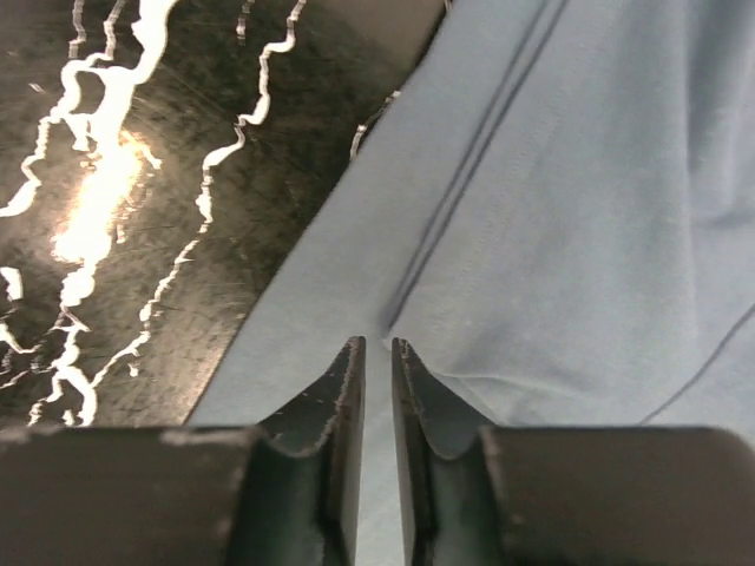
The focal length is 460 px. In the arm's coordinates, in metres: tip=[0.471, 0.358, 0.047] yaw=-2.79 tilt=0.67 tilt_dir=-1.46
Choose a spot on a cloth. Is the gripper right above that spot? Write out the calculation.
Cloth: at (566, 178)
Spot straight below the gripper: (363, 322)
Gap right in the image ~ 0.077 m
Gap up in the image ~ 0.053 m
Image right, in the arm's axes = (cos(yaw), sin(yaw)) = (cos(-2.79), sin(-2.79)) = (-0.939, -0.344)
Image up, in the arm's axes = (-sin(yaw), cos(yaw)) = (0.344, -0.939)
Move = gap right * image right + gap up * image up = 0.077 * (-0.939, -0.344) + 0.053 * (0.344, -0.939) = (-0.054, -0.076) m
New position = tip + move = (0.471, 0.358) + (-0.054, -0.076) = (0.417, 0.282) m
Distance to move = sqrt((-0.054)**2 + (-0.076)**2) = 0.093 m
Lined up (within 0.02 m)? 0.093 >= 0.02, so no
